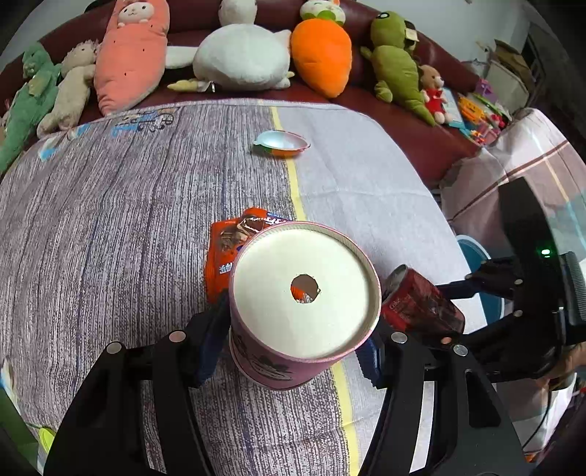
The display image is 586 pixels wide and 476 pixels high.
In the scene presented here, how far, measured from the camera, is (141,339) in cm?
15.1

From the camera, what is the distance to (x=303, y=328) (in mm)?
66

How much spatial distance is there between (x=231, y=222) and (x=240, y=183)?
7.9 centimetres

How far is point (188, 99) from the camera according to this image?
17.65 inches

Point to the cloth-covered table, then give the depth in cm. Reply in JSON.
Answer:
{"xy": [109, 219], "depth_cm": 20.2}

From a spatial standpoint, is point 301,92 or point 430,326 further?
point 301,92

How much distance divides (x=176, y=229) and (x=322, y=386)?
0.204 m

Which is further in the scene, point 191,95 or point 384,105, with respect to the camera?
point 384,105

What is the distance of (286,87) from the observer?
0.542m

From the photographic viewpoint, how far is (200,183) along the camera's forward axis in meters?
0.249

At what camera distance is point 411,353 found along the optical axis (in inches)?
2.44

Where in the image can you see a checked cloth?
(513, 164)

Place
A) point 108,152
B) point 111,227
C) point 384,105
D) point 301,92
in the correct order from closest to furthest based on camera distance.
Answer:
point 111,227, point 108,152, point 301,92, point 384,105

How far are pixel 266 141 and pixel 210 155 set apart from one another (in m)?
0.079

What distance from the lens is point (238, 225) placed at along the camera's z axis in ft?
0.624

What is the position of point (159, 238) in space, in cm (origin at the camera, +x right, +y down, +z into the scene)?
(-12.9, 0.0, 20.4)

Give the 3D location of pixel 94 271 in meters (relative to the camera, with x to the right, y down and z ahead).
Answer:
(-0.198, 0.034, 0.168)

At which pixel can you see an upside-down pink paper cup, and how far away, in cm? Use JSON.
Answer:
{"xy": [303, 293], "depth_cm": 7.9}

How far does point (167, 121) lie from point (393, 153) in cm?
41.2

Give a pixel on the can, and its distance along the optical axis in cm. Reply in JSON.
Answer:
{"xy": [418, 311], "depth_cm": 16.2}

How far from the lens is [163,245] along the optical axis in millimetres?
201
